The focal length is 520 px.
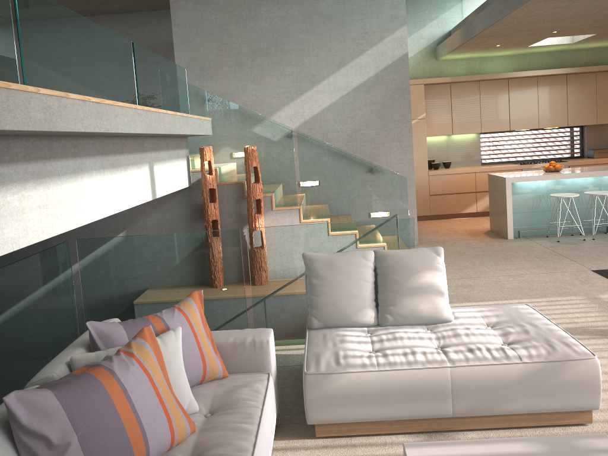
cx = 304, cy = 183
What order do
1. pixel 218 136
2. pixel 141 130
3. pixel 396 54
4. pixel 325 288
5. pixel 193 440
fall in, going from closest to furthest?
1. pixel 193 440
2. pixel 325 288
3. pixel 141 130
4. pixel 218 136
5. pixel 396 54

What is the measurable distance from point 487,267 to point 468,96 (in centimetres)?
442

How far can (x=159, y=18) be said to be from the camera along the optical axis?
10072 millimetres

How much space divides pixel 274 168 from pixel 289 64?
76.0 inches

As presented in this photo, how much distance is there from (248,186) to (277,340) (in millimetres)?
2199

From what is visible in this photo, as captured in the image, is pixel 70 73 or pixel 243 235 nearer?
pixel 70 73

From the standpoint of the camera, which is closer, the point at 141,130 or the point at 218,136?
the point at 141,130

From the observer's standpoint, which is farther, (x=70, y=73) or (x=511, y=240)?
(x=511, y=240)

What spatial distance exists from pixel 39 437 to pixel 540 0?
591cm

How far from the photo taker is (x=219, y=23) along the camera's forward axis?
7.43 meters

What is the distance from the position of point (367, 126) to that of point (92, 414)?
6072 mm

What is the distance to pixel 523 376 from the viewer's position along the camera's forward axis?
278cm

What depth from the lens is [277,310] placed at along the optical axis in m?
4.22

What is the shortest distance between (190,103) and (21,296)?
3.25 m

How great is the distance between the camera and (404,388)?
281cm

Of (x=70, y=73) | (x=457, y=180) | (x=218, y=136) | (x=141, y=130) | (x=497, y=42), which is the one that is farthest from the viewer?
(x=457, y=180)

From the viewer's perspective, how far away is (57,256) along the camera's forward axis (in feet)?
13.1

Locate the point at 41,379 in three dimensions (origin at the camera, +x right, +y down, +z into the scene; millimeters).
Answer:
(-1076, 801, 2153)

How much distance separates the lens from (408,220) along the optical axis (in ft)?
13.5

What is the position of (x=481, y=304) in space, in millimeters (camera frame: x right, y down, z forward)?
(1655, 1124, 4900)

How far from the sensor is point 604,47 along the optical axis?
9.85 meters

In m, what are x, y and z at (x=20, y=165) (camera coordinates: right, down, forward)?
(-1.47, -0.10, 2.71)

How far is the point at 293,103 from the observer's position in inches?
295
